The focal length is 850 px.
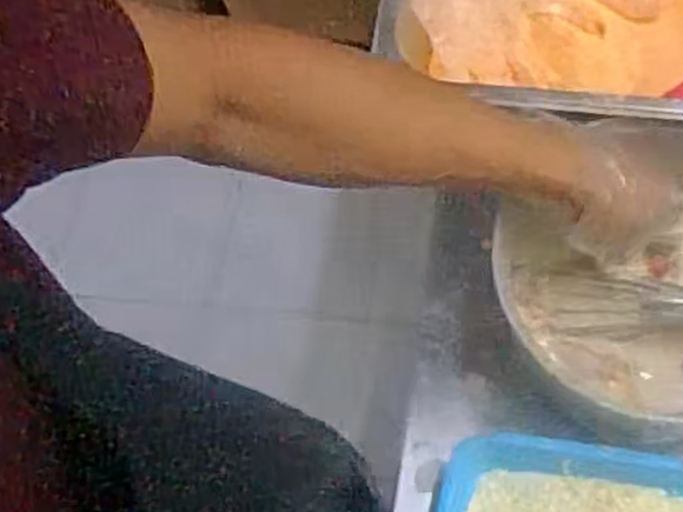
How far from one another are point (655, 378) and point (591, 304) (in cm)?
7.4

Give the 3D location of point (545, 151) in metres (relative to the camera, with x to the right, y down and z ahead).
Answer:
(0.123, -0.063, 0.507)

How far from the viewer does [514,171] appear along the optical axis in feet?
1.655

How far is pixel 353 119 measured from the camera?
18.41 inches

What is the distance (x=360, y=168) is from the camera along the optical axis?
19.09 inches

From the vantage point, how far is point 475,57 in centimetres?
77.8

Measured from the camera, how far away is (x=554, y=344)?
63.6cm

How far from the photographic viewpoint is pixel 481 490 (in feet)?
2.077

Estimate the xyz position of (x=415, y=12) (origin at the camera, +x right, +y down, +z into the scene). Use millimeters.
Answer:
(61, -189, 683)

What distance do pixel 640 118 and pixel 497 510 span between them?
310mm

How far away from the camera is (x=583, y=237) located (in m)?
0.563

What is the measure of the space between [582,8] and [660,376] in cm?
34.4

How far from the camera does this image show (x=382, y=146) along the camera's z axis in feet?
1.566

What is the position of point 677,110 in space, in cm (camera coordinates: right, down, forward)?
(24.3, -10.7, 59.4)

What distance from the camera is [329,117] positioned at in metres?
0.464
